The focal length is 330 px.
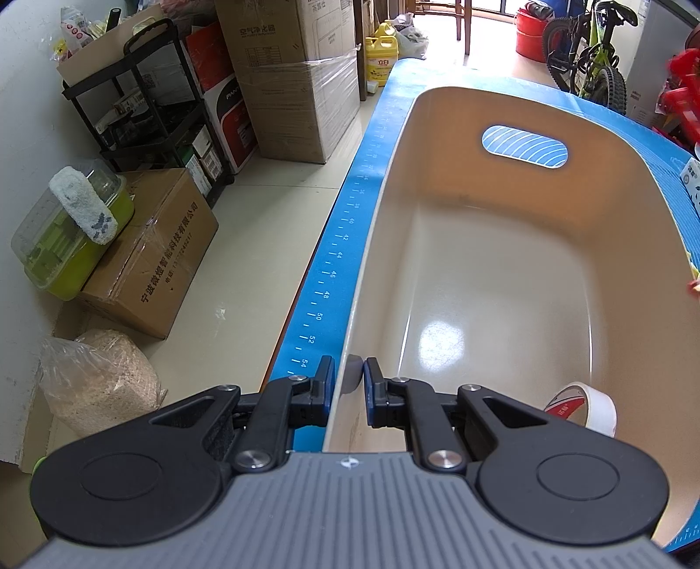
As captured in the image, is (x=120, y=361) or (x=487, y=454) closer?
(x=487, y=454)

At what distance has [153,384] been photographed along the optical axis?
0.644 m

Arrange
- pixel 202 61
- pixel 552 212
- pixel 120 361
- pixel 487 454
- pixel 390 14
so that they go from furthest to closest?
pixel 390 14, pixel 202 61, pixel 120 361, pixel 552 212, pixel 487 454

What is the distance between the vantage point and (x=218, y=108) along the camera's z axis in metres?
0.813

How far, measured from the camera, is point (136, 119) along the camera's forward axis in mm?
668

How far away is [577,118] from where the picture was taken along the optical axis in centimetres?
19.4

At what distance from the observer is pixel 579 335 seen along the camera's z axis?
0.733 feet

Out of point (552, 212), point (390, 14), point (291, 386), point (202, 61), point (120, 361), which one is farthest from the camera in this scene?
point (390, 14)

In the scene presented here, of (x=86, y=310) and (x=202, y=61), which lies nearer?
(x=202, y=61)

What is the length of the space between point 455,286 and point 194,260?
762 millimetres

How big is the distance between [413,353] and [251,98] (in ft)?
3.042

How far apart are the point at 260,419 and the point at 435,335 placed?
186 mm

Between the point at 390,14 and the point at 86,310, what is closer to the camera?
the point at 86,310

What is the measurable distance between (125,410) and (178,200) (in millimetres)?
518

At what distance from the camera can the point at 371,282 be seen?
0.513ft

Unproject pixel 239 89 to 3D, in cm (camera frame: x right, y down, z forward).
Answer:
(-35.0, -61.8, 84.2)

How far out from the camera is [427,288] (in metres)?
0.256

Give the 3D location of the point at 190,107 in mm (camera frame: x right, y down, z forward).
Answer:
(-454, -506, 739)

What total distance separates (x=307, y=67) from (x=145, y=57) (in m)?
0.416

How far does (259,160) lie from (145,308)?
0.655m

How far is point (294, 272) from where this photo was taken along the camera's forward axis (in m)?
0.824

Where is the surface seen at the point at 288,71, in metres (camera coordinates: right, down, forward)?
(-0.166, -0.578, 0.724)

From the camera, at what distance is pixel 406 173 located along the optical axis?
0.702ft
